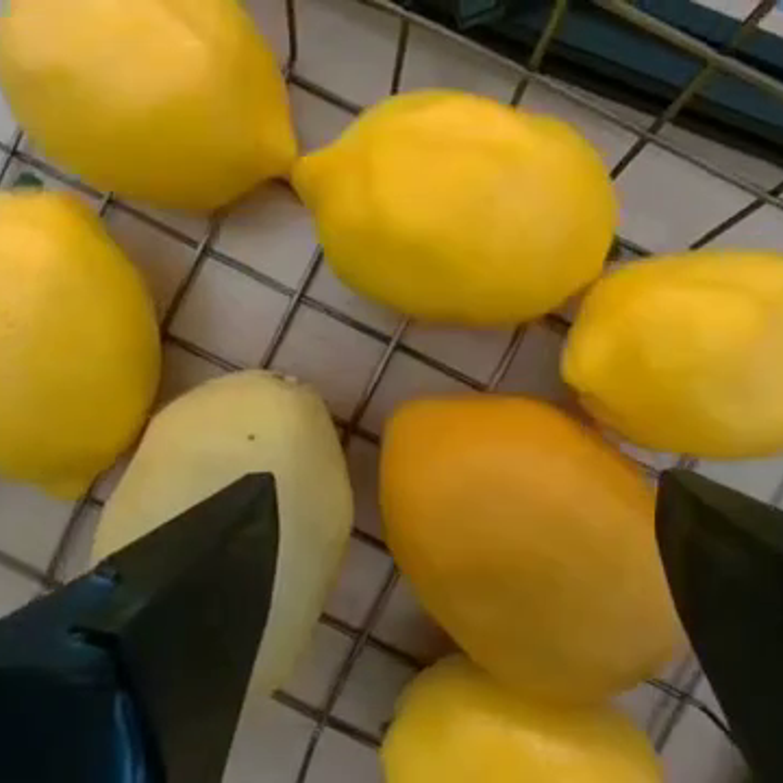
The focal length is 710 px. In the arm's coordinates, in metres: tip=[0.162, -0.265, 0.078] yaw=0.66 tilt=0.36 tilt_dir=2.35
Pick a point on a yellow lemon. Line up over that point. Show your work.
Yellow lemon: pixel (714, 338)
Going straight down, the gripper lands at: (454, 485)
Gap right in the image: about 0.051 m
Gap up in the image: about 0.029 m
Image right, in the arm's axes = (cos(yaw), sin(yaw)) = (cos(0.66), sin(0.66)) = (0.790, 0.613)
Image up, in the arm's axes = (-sin(yaw), cos(yaw)) = (-0.613, 0.790)
Move = gap right * image right + gap up * image up = 0.051 * (0.790, 0.613) + 0.029 * (-0.613, 0.790) = (0.023, 0.054) m
Target = tip + move = (0.162, -0.265) + (0.023, 0.054) = (0.185, -0.211) m
Length of the move = sqrt(0.023^2 + 0.054^2) = 0.059 m
Already lined up (within 0.02 m)? 0.059 >= 0.02, so no
